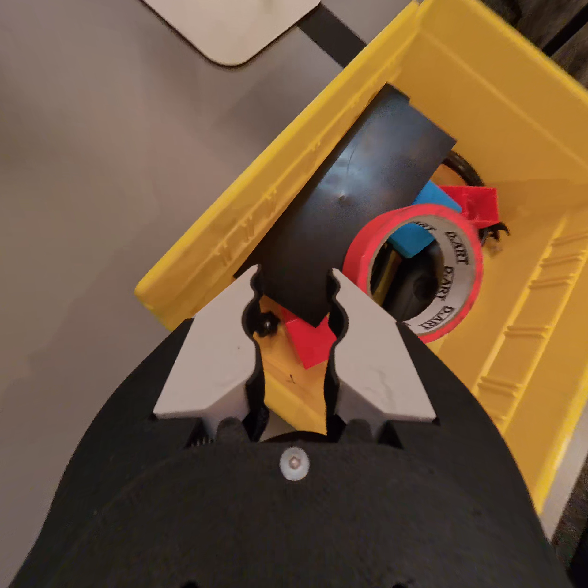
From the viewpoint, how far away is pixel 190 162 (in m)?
0.227

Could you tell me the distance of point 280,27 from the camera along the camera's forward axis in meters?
0.259

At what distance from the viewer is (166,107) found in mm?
232

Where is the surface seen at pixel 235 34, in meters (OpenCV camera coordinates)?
(-0.060, -0.264, 0.250)

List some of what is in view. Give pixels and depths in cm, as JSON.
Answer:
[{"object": "black sheet", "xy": [366, 190], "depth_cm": 18.9}, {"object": "blue block", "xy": [413, 235], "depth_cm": 19.2}, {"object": "yellow bin", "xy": [254, 222], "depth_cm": 16.1}, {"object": "small black thumb screw", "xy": [265, 324], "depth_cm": 19.3}, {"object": "red tape roll", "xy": [413, 270], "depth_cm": 20.6}]

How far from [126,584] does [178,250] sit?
10.4 cm

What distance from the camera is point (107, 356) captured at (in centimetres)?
19.2

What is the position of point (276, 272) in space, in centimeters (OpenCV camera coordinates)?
(-1.3, -1.6, 18.5)

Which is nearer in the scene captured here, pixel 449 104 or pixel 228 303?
pixel 228 303

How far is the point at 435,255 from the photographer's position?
0.664 ft

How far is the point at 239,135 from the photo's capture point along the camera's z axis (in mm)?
239

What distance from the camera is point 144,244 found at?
0.210 m

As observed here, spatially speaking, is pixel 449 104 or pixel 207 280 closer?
pixel 207 280

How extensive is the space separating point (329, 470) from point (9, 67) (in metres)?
0.384

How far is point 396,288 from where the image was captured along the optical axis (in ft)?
0.685

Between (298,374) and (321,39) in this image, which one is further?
(321,39)

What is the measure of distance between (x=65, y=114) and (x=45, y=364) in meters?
0.214

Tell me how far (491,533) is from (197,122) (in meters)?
0.307
